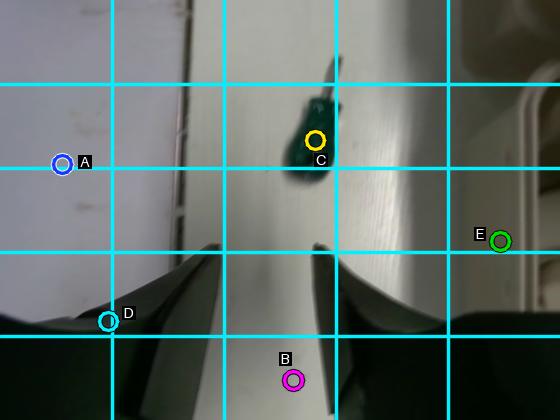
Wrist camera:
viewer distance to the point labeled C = 23.8 centimetres.
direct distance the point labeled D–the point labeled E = 19.3 centimetres.
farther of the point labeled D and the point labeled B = The point labeled B.
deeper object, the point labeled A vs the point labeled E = The point labeled A.
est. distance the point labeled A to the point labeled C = 21.5 centimetres.
